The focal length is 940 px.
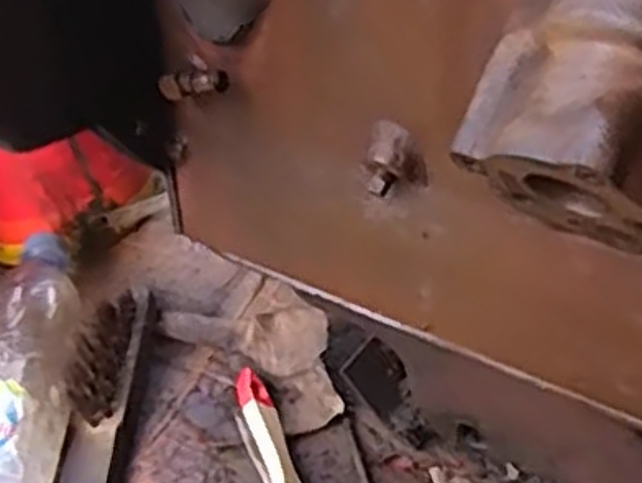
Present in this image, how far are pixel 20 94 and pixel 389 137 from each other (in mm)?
172

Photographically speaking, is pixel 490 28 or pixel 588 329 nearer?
pixel 490 28

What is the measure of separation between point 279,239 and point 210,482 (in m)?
0.17

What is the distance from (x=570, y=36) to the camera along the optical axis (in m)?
0.32

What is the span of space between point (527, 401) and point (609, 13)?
23.9 centimetres

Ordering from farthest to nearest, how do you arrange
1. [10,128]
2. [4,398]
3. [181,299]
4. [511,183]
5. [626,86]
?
[181,299]
[4,398]
[10,128]
[511,183]
[626,86]

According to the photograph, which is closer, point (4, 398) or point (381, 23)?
point (381, 23)

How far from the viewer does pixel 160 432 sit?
0.59m

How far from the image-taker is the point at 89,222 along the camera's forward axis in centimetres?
70.8

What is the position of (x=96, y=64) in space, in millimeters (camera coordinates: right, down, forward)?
(-108, -85, 453)

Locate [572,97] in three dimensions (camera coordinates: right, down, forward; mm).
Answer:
(83, -47, 306)

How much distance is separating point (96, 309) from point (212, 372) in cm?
8.9

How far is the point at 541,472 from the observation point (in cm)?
51.5

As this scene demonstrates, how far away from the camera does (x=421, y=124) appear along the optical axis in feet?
1.31

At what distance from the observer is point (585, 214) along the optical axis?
1.101 ft

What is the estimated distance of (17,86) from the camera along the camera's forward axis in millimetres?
431

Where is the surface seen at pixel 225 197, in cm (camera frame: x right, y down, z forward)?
(-5.1, -2.3, 50.3)

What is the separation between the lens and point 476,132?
1.089 feet

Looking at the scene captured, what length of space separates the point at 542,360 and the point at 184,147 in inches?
8.50

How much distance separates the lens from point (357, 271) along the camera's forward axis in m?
0.47

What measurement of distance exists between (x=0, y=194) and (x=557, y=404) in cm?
43.1

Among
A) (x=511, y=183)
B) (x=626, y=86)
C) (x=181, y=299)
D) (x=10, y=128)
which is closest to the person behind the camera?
(x=626, y=86)

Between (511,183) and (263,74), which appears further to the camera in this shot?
(263,74)
